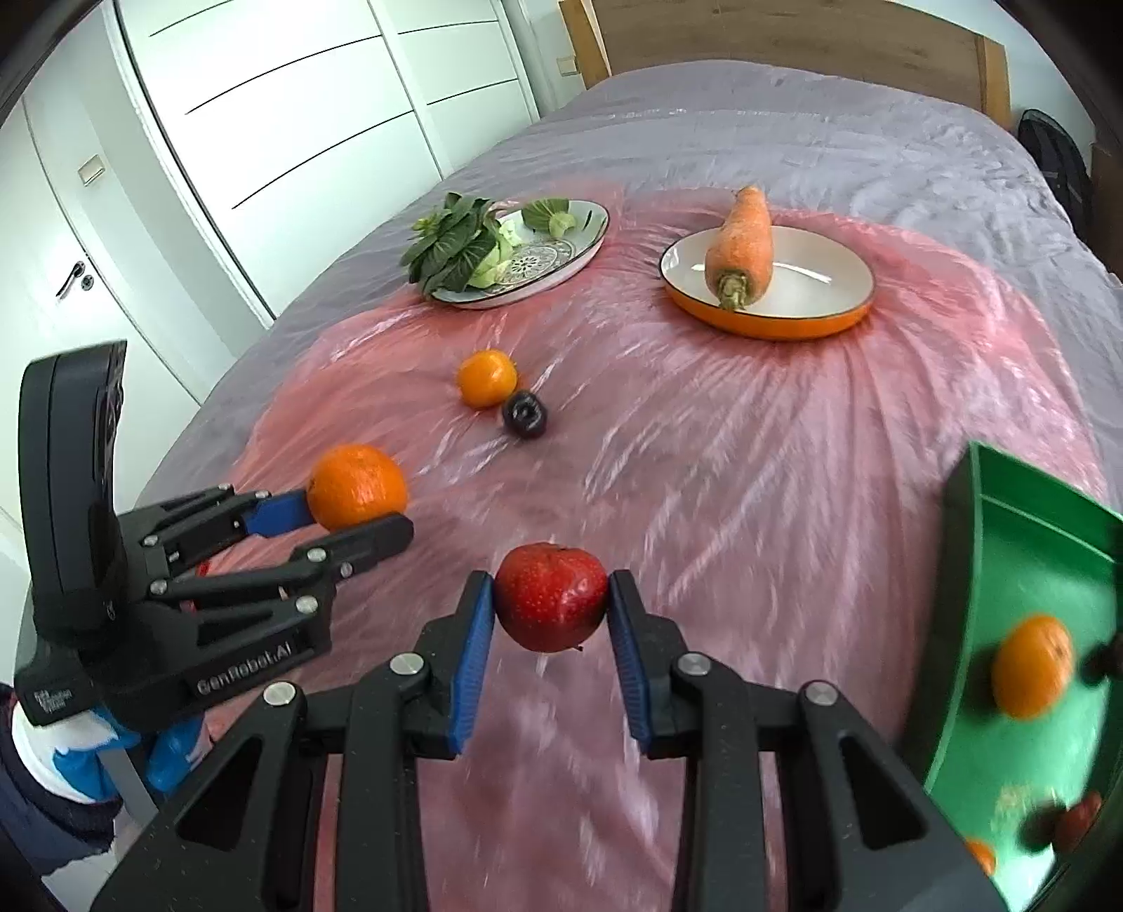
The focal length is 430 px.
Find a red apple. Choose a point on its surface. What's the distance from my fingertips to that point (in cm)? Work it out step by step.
Where the fingertips would meet: at (551, 589), depth ≈ 12.9 cm
Red apple: at (552, 590), depth ≈ 10.4 cm
Forward = object depth − fingertip depth = 10.4 − 12.9 = -2.5 cm
Right of the fingertips ≈ 0.0 cm
Down from the fingertips ≈ -0.7 cm
Total distance = √(forward² + right² + down²) = √((-2.5)² + 0.0² + (-0.7)²) = 2.6 cm
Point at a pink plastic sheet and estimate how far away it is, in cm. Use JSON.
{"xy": [762, 485], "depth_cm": 17.8}
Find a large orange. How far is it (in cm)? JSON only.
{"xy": [356, 483], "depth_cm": 16.3}
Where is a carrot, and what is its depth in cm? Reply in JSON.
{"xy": [738, 261], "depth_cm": 23.9}
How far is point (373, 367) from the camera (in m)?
0.319
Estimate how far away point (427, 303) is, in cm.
38.2
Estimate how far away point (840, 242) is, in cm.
26.5
